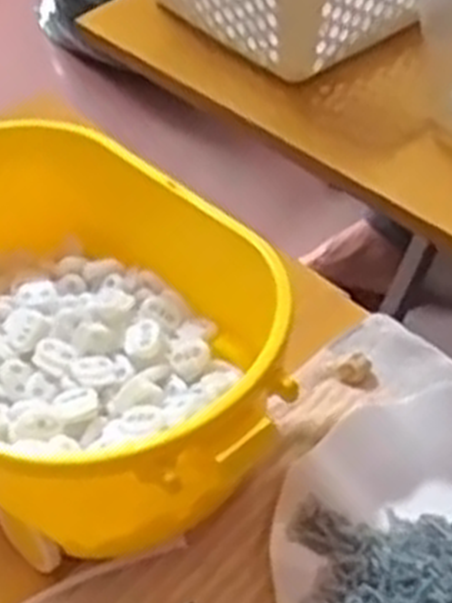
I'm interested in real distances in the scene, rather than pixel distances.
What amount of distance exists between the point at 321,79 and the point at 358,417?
1.140ft

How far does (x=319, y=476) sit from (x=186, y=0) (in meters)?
0.449

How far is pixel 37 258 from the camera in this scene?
0.584 meters

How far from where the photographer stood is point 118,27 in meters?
0.823

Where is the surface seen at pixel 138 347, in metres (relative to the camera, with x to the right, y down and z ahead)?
(-0.044, 0.023, 0.522)

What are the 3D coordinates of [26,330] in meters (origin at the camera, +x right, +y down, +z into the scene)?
(-0.102, 0.015, 0.530)

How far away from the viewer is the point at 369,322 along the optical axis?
580 mm

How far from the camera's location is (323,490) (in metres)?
0.487

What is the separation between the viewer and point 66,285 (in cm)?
55.9

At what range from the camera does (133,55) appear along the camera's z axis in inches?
31.34

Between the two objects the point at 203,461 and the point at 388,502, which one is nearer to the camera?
the point at 203,461

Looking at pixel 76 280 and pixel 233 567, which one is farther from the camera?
pixel 76 280

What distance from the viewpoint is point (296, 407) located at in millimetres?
544

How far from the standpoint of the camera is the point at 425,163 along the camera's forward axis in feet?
2.238

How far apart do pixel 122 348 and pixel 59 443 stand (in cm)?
6.4

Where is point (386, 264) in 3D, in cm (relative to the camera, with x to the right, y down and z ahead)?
(18.4, -4.2, 120.5)

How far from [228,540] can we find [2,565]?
0.412 ft

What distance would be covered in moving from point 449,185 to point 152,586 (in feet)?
1.087

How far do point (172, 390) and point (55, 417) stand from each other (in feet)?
0.194

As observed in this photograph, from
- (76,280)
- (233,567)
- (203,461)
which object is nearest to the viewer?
(203,461)

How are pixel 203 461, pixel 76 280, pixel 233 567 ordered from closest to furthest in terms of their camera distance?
pixel 203 461
pixel 233 567
pixel 76 280

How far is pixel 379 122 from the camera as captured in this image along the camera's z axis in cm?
71.8

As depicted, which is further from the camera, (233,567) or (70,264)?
(70,264)
